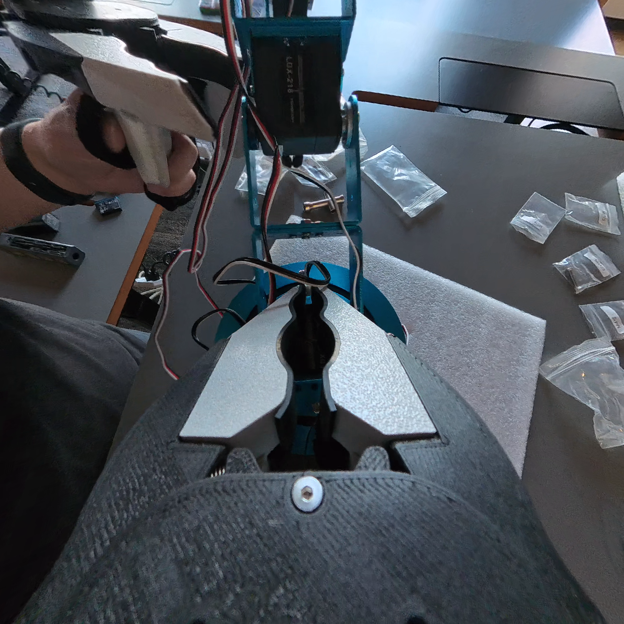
Work out how far the dark table at x=473, y=162 is from the camera's viewpoint. (in centimetres) -> 32.2
farther from camera: the grey foam sheet at x=456, y=331 or the surface at x=396, y=103? -> surface at x=396, y=103
What's the depth of the surface at x=620, y=383 in this frame, in centimetres? -> 22.1
Need depth of the metal T-wrench at x=324, y=204 from the camera. (in centimetres) -> 28.6
